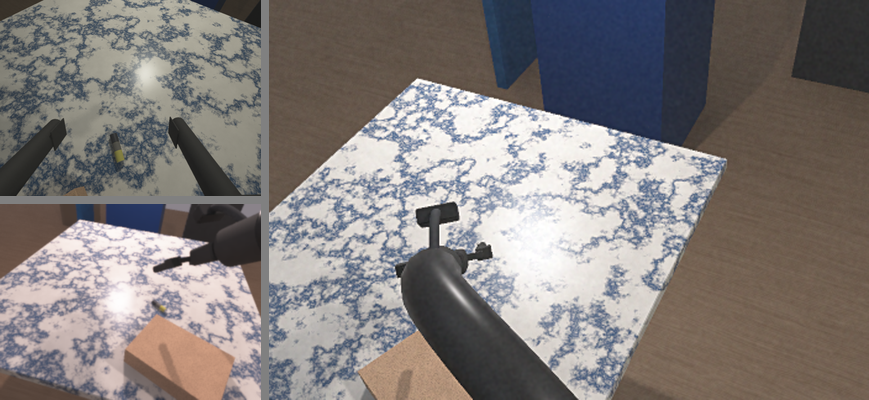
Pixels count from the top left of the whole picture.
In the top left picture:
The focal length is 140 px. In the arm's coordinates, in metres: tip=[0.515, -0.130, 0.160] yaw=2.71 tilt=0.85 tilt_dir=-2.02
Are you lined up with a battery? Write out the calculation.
Battery: pixel (117, 147)
Going straight down, the gripper lands at: (121, 150)
Error right in the image ≈ -0.007 m
Error up in the image ≈ 0.003 m
Image right, in the arm's axes = (cos(yaw), sin(yaw)) = (cos(2.71), sin(2.71)) = (-0.908, 0.418)
Image up, in the arm's axes = (-sin(yaw), cos(yaw)) = (-0.418, -0.908)
Move = error right · image right + error up · image up = -0.007 · (-0.908, 0.418) + 0.003 · (-0.418, -0.908) = (0.005, -0.006) m
Target = tip + move = (0.515, -0.130) + (0.005, -0.006) = (0.520, -0.136) m
Distance to move = √(0.005² + (-0.006)²) = 0.008 m
Lined up (within 0.02 m)? 0.008 < 0.02, so yes
